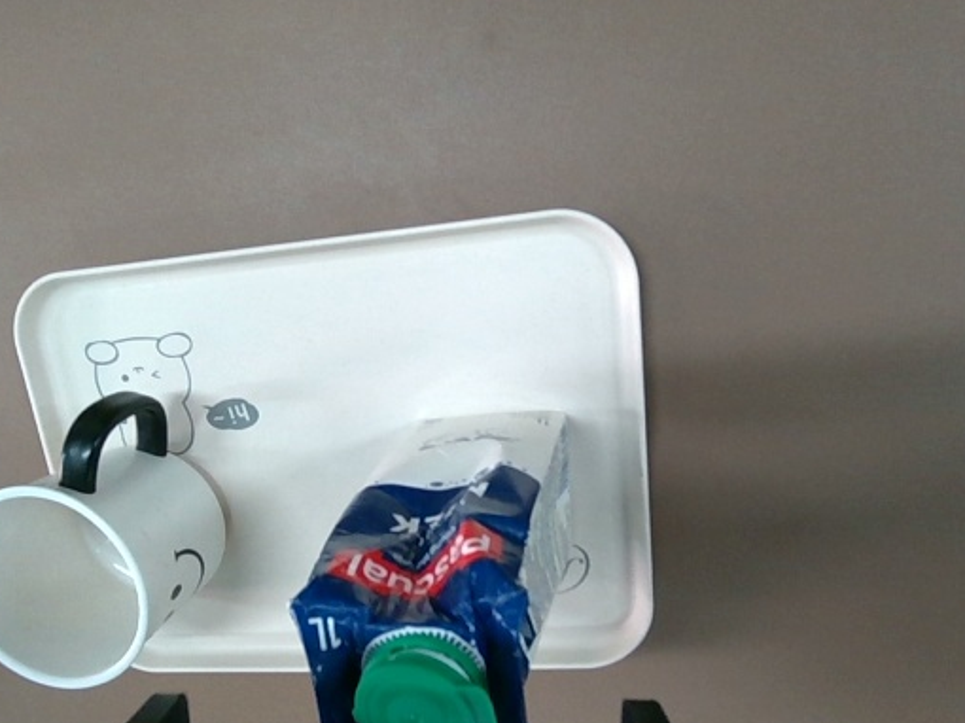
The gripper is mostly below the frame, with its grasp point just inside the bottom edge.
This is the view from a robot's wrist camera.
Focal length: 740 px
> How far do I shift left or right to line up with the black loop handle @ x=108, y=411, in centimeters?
14.1 left
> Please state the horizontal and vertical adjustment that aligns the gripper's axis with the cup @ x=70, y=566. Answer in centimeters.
18.9 left and 2.5 down
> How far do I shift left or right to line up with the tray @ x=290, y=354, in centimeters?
7.0 left
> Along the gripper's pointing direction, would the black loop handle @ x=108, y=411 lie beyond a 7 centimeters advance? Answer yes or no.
yes
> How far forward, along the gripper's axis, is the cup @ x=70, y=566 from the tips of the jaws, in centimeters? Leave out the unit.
21.3
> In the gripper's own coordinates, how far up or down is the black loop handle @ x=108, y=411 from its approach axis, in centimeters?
5.9 up
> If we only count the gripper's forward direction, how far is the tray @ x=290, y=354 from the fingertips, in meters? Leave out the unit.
0.205
